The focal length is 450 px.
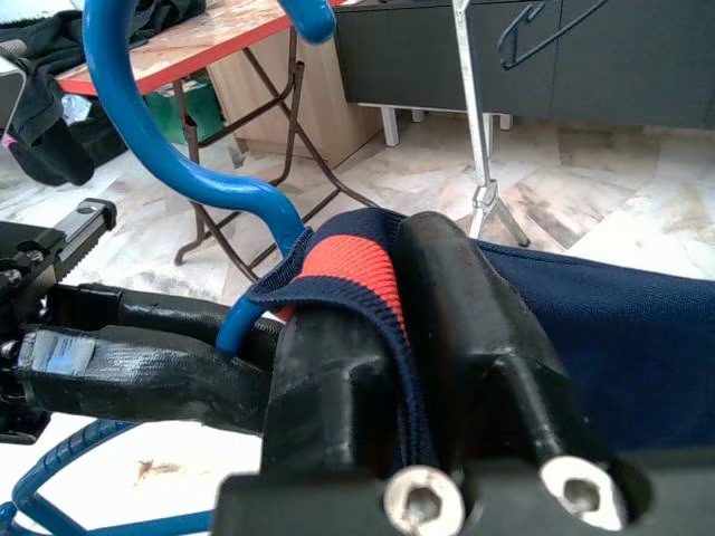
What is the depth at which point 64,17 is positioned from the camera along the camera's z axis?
795 millimetres

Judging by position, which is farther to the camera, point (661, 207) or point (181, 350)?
point (661, 207)

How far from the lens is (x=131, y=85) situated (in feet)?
0.29

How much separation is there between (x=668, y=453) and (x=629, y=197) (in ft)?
4.94

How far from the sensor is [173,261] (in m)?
1.53

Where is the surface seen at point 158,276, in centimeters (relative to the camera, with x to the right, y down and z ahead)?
(-65.5, 5.3, 148.7)

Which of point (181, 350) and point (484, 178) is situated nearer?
point (181, 350)

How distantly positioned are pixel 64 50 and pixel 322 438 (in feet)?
3.08

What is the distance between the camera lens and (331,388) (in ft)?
0.23

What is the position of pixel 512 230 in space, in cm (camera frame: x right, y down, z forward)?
(40.3, -7.7, 116.5)

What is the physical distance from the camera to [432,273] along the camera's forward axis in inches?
2.93

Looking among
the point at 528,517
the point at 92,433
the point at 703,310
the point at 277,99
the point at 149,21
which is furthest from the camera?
the point at 277,99

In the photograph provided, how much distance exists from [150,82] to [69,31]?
293mm

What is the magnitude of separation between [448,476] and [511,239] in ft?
4.21

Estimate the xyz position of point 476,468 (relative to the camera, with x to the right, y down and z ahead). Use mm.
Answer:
(16, 28, 60)

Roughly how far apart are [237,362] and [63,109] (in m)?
0.86

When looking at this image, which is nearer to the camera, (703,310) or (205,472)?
(703,310)

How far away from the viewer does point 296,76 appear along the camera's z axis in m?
1.17

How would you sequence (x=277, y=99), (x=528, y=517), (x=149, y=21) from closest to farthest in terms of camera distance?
1. (x=528, y=517)
2. (x=149, y=21)
3. (x=277, y=99)

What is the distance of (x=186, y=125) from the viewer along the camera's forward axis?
0.95m

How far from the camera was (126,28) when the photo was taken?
8.4 cm

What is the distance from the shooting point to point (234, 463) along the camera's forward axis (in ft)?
3.15
